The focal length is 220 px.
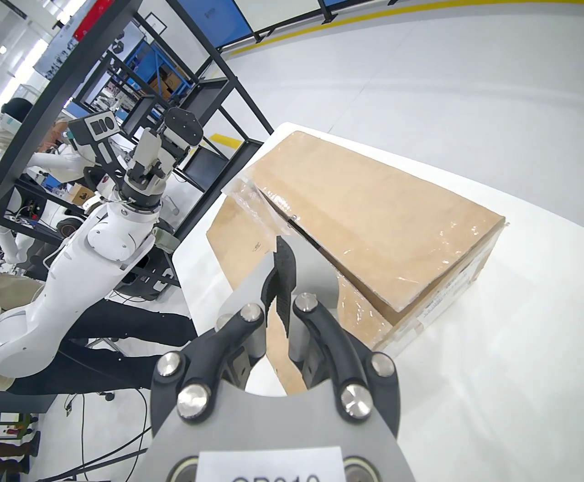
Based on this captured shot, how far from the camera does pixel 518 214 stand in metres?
0.288

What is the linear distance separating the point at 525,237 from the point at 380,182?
232mm

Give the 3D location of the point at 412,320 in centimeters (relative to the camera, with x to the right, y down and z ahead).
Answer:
(11.5, 6.9, 19.7)

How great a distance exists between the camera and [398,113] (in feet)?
4.037

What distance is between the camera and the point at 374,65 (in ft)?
4.966

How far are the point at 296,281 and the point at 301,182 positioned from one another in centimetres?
22.5

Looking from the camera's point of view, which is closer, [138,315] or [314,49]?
[138,315]

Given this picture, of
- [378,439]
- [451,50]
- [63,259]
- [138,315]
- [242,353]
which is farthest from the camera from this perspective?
[451,50]

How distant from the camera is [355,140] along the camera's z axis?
4.355 feet

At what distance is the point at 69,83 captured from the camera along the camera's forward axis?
1.763 ft

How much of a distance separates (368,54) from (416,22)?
40.9cm

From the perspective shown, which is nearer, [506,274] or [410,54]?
[506,274]

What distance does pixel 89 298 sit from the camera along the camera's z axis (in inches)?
16.42

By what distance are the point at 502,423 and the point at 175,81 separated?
496.0 cm

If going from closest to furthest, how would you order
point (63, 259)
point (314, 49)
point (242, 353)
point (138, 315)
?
point (242, 353)
point (63, 259)
point (138, 315)
point (314, 49)

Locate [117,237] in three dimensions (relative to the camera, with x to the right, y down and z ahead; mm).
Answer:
(-290, -13, 378)

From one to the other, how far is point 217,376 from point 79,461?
2280 mm

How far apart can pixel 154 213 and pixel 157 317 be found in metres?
0.761

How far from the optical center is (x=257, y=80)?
8.311ft

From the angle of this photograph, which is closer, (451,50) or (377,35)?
(451,50)

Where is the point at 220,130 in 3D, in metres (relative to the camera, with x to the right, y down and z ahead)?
(-0.700, -1.232, 2.349)

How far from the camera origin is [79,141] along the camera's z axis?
0.296 meters

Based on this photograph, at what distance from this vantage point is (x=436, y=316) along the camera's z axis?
284mm
